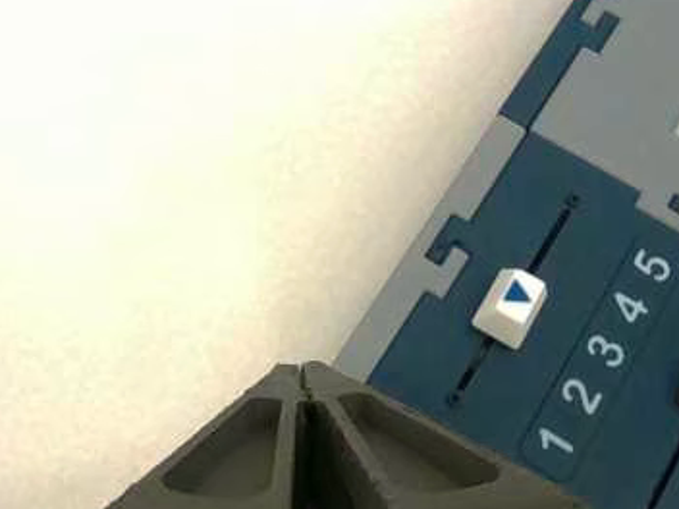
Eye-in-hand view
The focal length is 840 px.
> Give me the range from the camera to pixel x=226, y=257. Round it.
0.32 m.
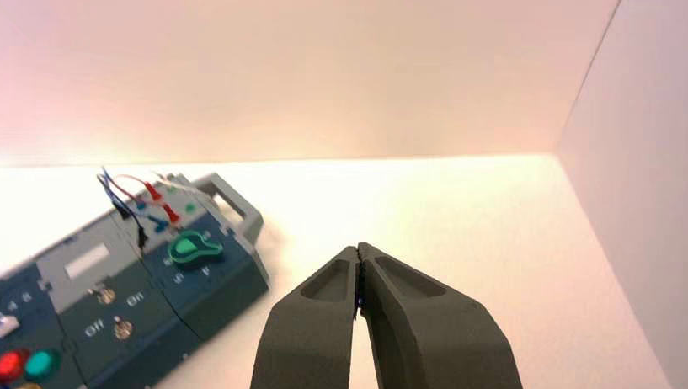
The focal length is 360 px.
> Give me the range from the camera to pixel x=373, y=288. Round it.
0.11 m.
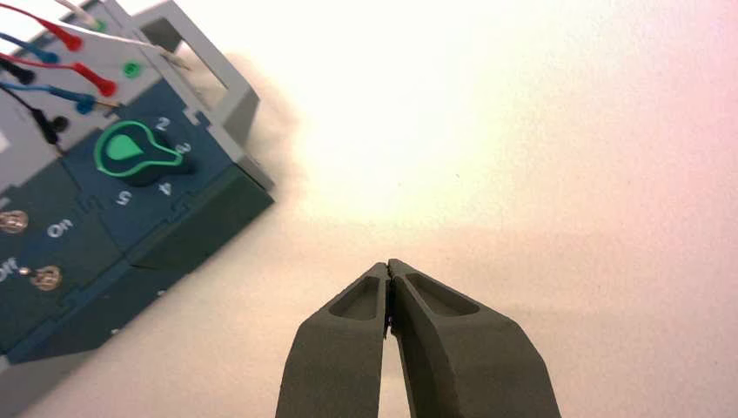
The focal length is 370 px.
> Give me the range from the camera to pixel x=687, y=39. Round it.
0.35 m.
